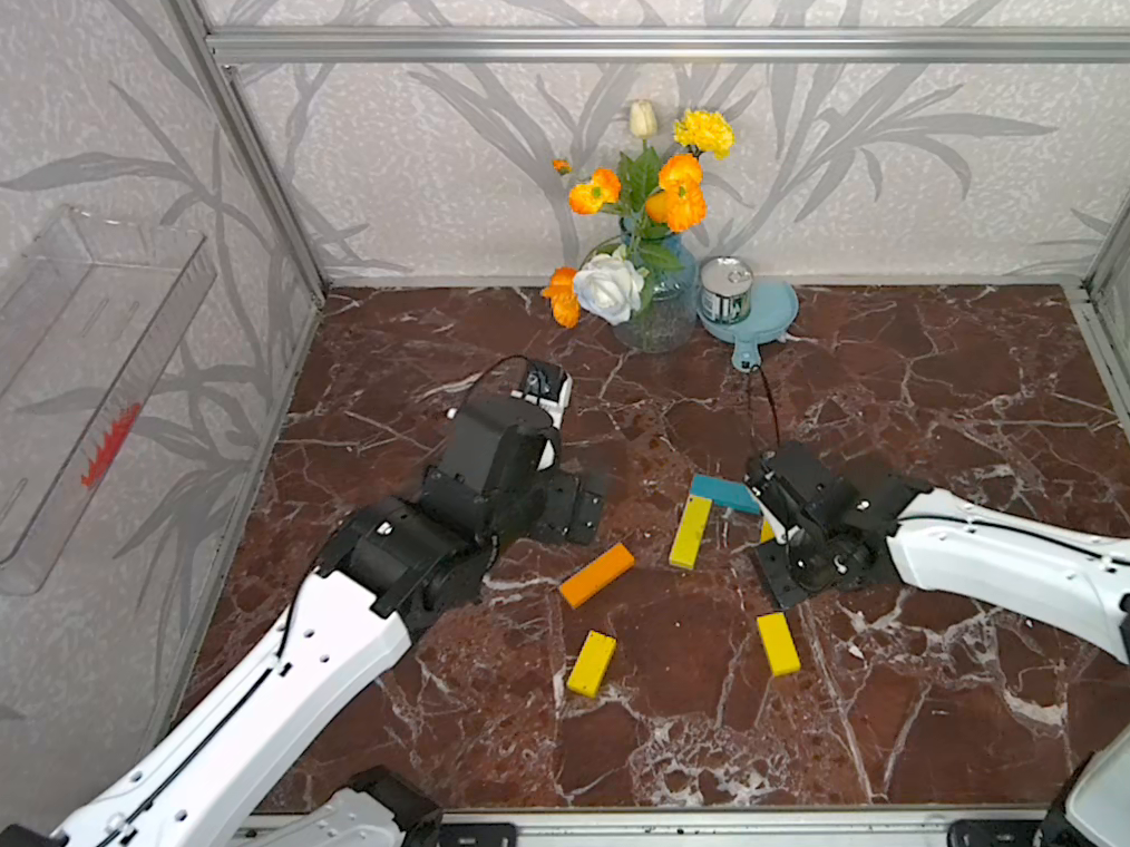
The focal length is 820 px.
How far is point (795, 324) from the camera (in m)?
1.18
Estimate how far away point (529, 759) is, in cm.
81.3
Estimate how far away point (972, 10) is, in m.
0.96
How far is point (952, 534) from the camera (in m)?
0.58
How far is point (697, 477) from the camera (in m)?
1.02
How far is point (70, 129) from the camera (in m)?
0.78
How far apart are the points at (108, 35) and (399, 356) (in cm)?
49.3
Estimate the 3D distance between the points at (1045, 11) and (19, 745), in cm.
127.6
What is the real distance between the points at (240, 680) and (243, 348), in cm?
74.3
